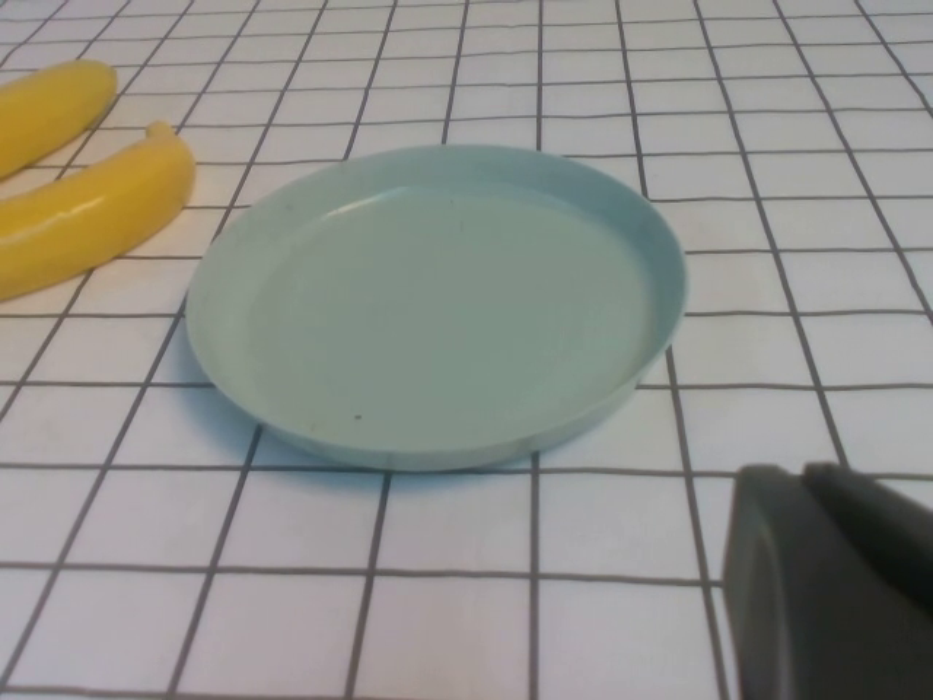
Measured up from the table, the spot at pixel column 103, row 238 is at 19 millimeters.
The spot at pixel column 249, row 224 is 21 millimeters above the table.
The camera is 234 millimeters above the table.
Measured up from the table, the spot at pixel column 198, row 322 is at 18 millimeters.
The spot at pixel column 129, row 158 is 34 millimeters above the table.
